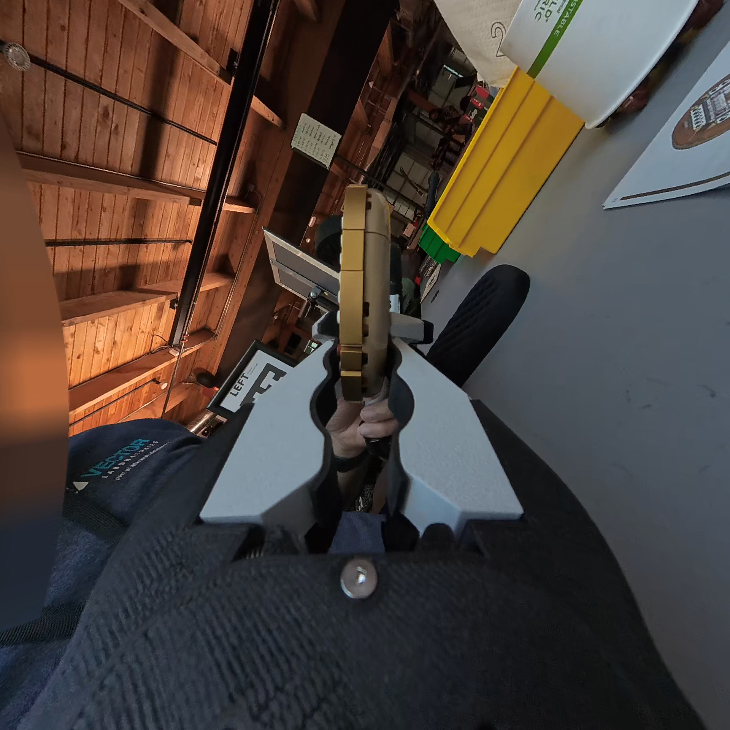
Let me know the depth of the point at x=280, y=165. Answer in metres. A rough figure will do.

4.72m

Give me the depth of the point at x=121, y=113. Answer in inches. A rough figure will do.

103in

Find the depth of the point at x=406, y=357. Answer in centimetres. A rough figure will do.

12cm

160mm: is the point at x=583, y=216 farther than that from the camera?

yes

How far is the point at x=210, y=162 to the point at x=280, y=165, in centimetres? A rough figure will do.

117cm

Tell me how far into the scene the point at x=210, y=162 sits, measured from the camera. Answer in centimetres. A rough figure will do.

390cm

